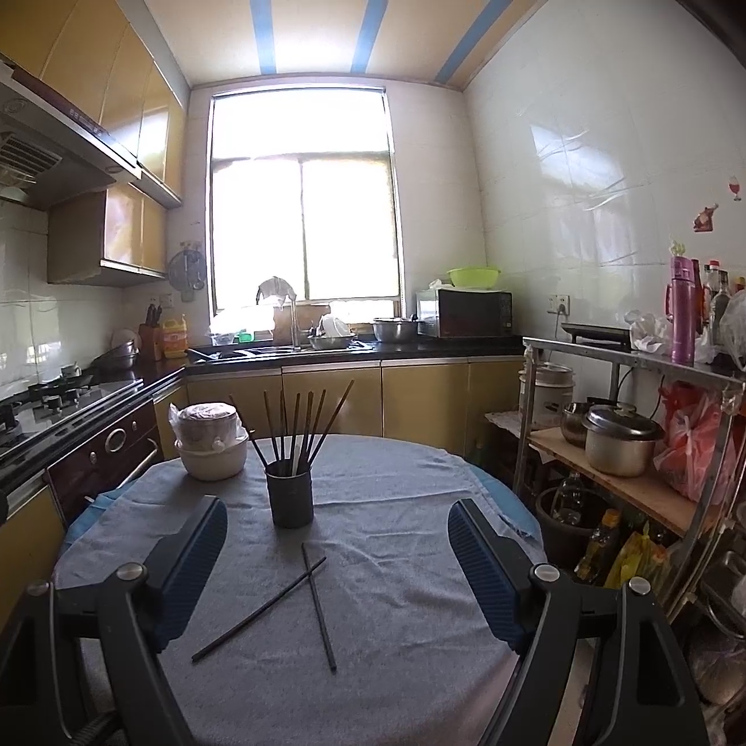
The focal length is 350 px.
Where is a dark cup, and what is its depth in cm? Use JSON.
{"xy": [288, 493], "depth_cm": 56.6}
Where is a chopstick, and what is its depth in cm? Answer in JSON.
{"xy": [208, 648], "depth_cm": 32.3}
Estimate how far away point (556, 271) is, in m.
1.334
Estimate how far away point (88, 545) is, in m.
0.490
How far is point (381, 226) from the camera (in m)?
1.948
